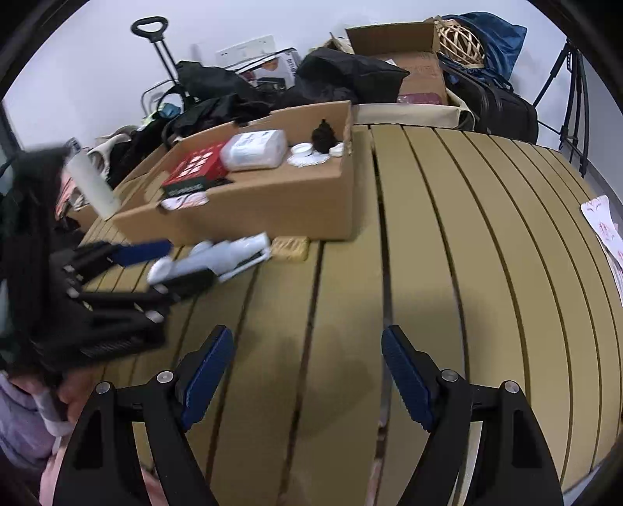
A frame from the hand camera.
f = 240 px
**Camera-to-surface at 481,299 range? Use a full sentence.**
The camera sees the surface at 481,299 at a depth of 15.4cm.

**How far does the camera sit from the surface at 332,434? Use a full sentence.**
The distance from the camera to the surface at 332,434 is 12.6cm.

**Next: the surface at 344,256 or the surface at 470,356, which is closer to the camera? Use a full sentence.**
Of the surface at 344,256 and the surface at 470,356, the one in front from the camera's view is the surface at 470,356.

